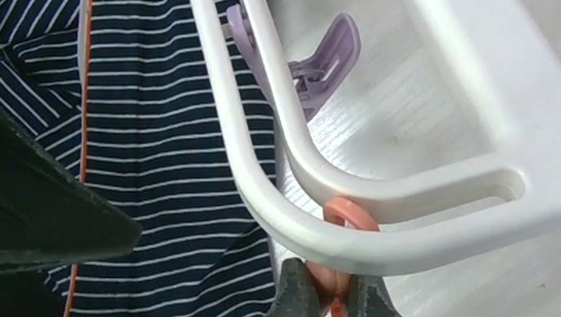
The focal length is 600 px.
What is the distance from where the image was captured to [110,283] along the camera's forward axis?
10.74 inches

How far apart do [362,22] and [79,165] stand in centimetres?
14.9

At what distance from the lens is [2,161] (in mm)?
198

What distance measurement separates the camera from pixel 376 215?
0.128 metres

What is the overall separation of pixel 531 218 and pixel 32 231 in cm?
15.0

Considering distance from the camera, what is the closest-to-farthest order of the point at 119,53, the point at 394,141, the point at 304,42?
the point at 394,141 < the point at 304,42 < the point at 119,53

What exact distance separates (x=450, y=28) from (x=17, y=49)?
0.817ft

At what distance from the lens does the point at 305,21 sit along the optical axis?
27.7cm

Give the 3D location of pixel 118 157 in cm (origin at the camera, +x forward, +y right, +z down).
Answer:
(28.8, -7.4, 0.0)

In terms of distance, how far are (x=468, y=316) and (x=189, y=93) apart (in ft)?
0.511

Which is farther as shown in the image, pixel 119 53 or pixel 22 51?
pixel 22 51

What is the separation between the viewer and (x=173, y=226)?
269 millimetres

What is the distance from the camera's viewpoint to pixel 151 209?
0.905 ft

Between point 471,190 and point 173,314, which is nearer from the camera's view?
point 471,190

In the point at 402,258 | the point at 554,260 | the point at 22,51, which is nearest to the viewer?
the point at 402,258

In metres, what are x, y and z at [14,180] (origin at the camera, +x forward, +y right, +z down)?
(0.199, -0.083, 0.007)

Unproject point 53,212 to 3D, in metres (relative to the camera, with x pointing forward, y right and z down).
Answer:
(0.201, -0.073, 0.018)

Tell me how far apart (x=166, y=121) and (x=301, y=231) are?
0.564 ft

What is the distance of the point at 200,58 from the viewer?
0.922ft

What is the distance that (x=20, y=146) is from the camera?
0.203m

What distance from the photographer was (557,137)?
0.127 metres

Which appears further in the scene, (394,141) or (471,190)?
(394,141)

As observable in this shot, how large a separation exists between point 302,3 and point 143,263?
0.138 m
